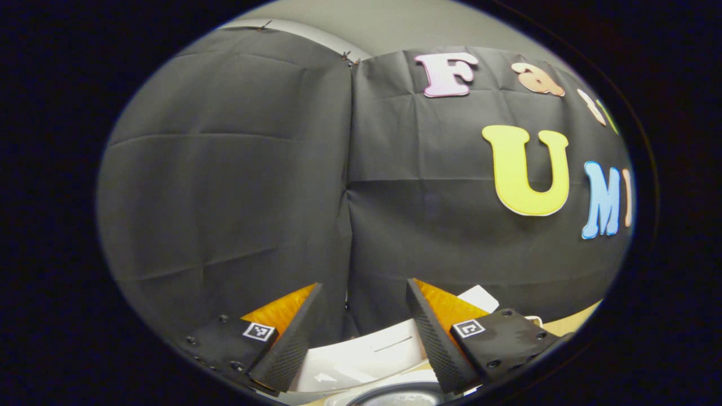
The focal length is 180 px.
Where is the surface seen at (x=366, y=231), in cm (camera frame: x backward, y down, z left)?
(-60.2, 10.5, -1.7)

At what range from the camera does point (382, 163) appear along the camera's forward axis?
574 millimetres

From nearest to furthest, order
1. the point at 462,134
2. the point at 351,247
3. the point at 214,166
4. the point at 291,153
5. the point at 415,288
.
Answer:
the point at 415,288, the point at 214,166, the point at 462,134, the point at 291,153, the point at 351,247

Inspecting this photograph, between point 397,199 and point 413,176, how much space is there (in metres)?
0.09

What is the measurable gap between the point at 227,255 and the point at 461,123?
76.2 centimetres

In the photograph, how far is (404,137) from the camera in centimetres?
52.5

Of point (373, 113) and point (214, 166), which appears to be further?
point (373, 113)

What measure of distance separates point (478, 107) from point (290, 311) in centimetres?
62.8

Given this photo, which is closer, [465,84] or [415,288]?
[415,288]

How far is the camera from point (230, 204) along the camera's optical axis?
0.37 m

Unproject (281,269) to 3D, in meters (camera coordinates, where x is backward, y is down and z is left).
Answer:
(-0.482, 0.229, 0.244)

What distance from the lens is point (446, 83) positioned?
0.42m

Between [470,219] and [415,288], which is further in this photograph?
[470,219]

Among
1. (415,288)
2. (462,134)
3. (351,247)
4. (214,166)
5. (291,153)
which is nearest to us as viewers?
(415,288)

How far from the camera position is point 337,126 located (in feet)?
2.11

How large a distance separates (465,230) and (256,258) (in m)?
0.58

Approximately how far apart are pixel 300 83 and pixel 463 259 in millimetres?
847

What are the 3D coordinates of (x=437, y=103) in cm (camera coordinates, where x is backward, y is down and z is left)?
(-44.7, -36.1, -24.2)

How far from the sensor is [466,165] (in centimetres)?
41.8

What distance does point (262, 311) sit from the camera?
8.6 centimetres

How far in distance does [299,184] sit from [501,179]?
581 millimetres

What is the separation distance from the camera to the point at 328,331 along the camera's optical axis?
568 millimetres

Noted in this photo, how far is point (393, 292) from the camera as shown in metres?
0.55
